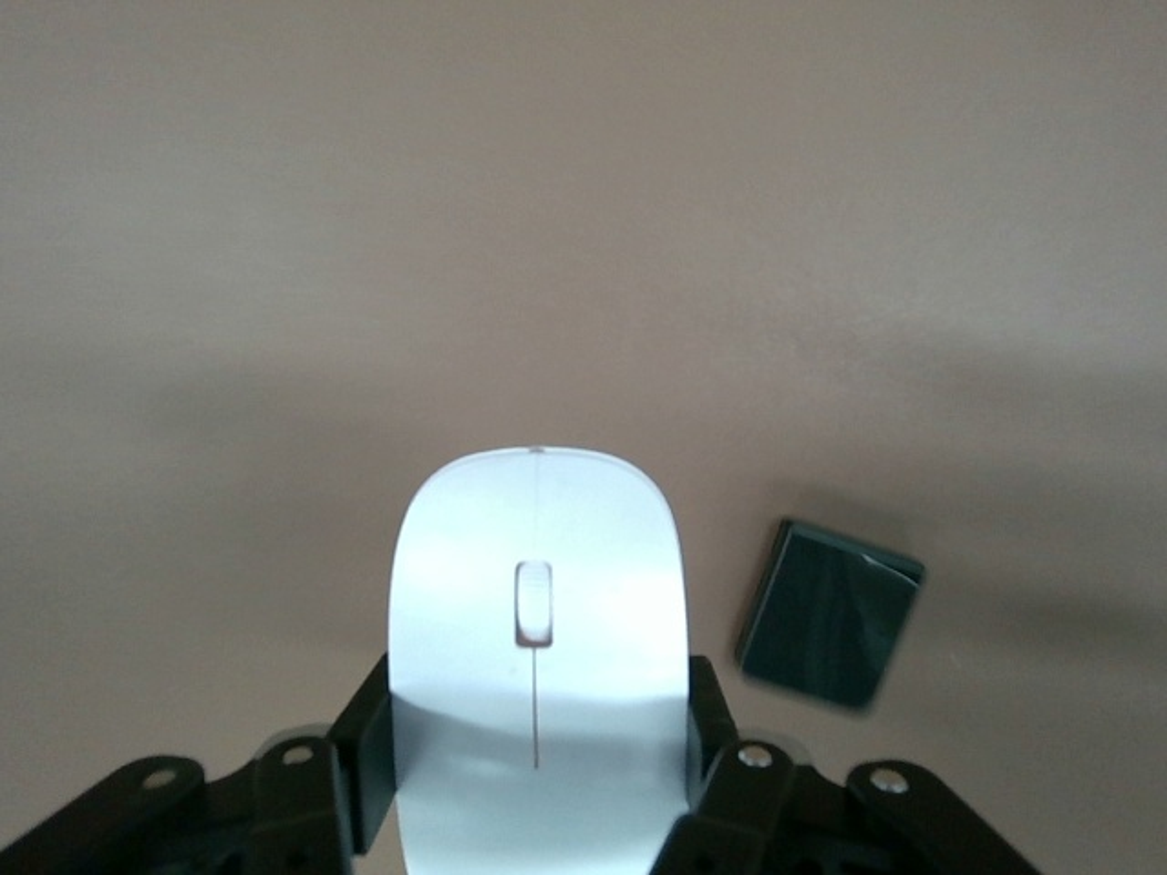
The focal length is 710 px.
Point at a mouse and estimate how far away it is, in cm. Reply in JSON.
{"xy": [540, 629], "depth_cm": 13.2}
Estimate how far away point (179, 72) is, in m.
0.34
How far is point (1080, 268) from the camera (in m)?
0.34
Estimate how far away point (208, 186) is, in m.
0.34
